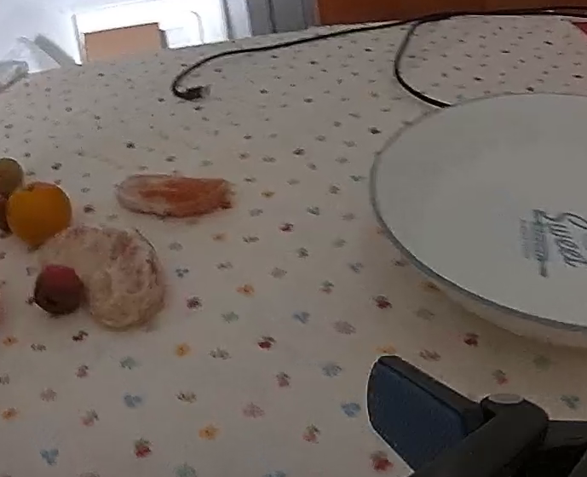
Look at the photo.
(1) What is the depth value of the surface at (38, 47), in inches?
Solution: approx. 67.8 inches
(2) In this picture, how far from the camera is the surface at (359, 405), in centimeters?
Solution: approx. 24.7 centimeters
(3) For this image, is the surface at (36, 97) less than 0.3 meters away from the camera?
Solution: no
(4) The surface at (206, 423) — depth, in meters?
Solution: approx. 0.245 meters
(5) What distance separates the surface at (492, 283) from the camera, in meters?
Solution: approx. 0.286 meters
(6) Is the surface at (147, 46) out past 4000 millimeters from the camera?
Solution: no
